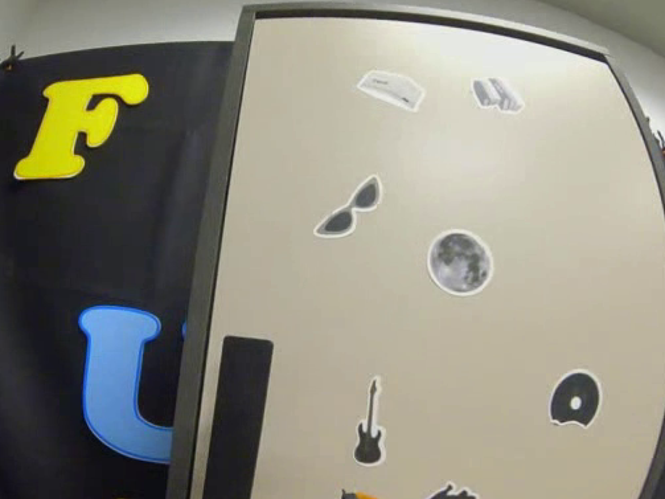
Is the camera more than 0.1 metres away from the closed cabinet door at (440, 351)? yes
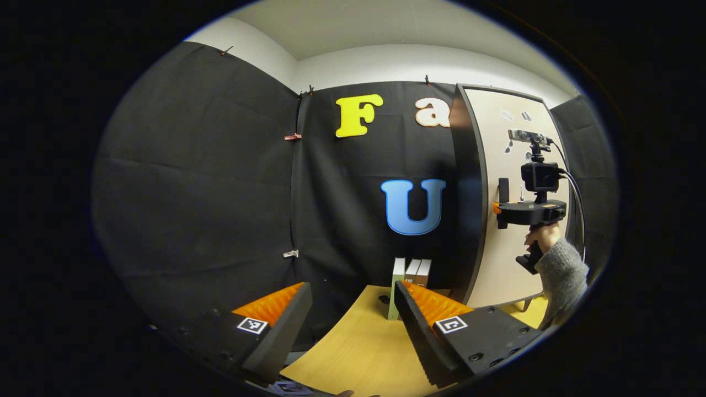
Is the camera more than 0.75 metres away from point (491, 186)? no
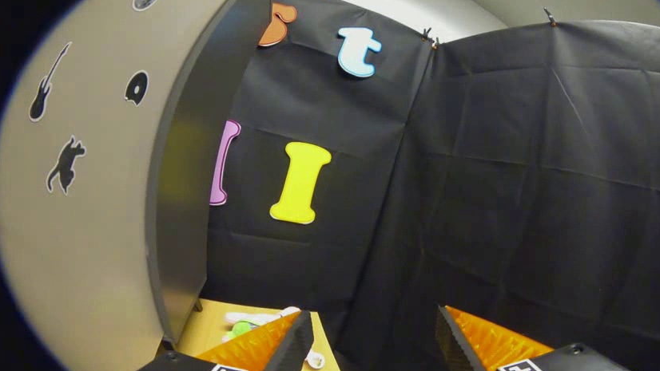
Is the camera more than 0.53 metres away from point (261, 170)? yes
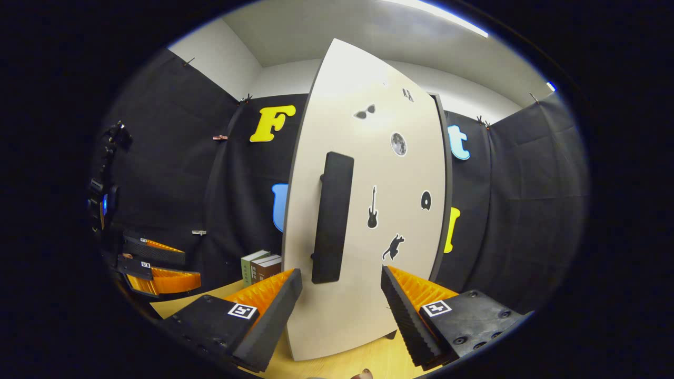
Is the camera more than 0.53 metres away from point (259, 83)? yes
